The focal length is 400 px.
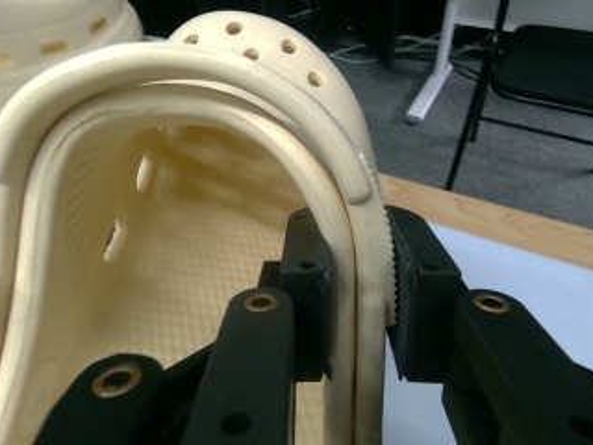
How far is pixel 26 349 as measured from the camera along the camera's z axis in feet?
0.31

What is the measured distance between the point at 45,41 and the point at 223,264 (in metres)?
0.21

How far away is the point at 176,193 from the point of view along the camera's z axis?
0.18 meters

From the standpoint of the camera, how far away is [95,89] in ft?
0.28

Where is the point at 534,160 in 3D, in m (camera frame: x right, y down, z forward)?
(0.831, -0.217, 1.365)

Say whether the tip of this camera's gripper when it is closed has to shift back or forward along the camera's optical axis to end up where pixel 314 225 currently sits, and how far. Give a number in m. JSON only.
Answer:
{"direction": "back", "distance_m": 0.018}

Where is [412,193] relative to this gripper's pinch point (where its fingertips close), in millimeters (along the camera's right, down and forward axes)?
(121, -40, 348)

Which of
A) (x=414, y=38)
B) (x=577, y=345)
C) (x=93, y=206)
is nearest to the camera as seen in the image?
(x=93, y=206)

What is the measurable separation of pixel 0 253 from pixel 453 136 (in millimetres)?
1582

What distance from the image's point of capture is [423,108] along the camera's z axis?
62.18 inches

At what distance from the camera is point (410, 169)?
139.0 centimetres

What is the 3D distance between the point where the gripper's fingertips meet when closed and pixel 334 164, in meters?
0.03

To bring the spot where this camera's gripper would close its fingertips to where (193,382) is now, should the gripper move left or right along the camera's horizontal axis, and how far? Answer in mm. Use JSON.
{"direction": "left", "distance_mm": 30}

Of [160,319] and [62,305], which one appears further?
[160,319]

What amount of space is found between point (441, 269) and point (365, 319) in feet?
0.07

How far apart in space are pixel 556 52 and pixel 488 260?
92.6 cm

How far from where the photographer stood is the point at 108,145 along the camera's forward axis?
101mm

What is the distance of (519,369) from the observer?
2.08 inches

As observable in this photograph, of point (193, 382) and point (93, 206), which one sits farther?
point (93, 206)

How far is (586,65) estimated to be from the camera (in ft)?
3.11

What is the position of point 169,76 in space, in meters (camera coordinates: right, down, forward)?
(-0.026, -0.030, 0.083)

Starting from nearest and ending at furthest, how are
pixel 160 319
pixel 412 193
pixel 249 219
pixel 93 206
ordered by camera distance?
pixel 93 206 → pixel 160 319 → pixel 249 219 → pixel 412 193

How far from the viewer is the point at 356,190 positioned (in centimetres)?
8.4

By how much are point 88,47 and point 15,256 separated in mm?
250

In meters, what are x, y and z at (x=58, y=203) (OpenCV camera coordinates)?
(-0.055, -0.005, 0.095)

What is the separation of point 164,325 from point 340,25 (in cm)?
211.9

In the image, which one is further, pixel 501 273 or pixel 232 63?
pixel 501 273
